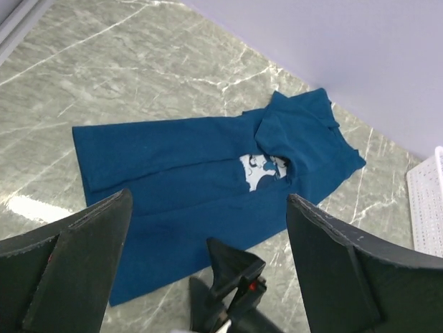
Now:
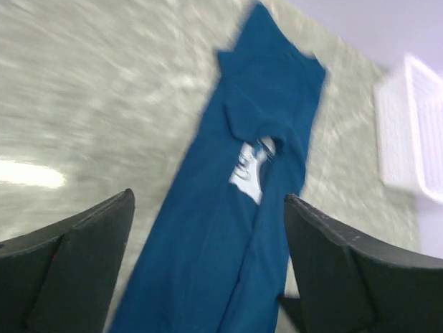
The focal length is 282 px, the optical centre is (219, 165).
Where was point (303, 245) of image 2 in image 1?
on the gripper
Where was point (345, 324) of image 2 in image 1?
on the gripper
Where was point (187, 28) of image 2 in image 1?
[233, 109]
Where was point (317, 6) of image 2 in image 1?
[348, 98]
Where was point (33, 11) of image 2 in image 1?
[121, 92]
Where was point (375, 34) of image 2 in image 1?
[405, 124]
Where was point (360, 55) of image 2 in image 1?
[391, 142]
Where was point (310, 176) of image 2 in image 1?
hidden
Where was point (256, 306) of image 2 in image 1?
out of view
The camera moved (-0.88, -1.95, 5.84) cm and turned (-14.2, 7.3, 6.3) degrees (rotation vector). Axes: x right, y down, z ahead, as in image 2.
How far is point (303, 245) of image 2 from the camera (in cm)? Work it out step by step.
Match in image 1: it moves with the camera, so can't triangulate
Depth by eye ≈ 11.5 cm
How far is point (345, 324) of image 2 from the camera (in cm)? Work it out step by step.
Match in image 1: it moves with the camera, so can't triangulate
Depth by eye ≈ 7.7 cm
